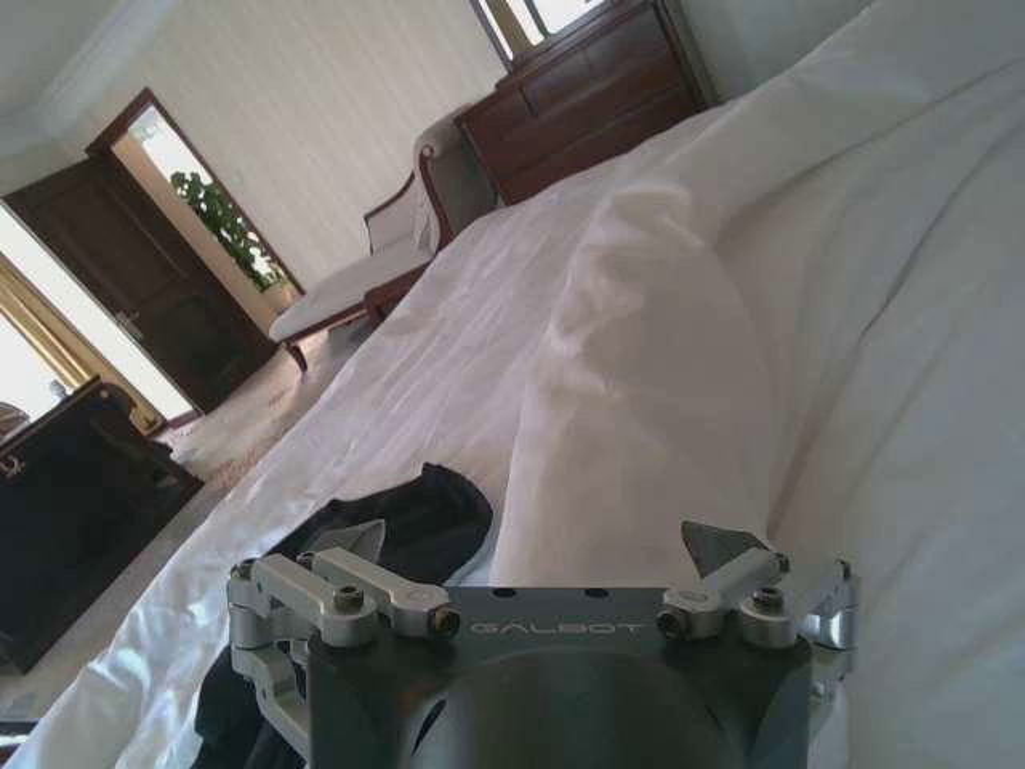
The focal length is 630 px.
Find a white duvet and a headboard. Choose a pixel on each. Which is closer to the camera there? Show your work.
White duvet: pixel (830, 343), depth: about 41.4 cm
Headboard: pixel (610, 80), depth: about 290.9 cm
Comparison: 41.4 < 290.9
Closer: white duvet
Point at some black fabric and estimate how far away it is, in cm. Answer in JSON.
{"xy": [436, 516], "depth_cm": 65.5}
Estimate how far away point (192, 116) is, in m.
4.185
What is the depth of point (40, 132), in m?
4.503
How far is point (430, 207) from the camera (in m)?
3.304
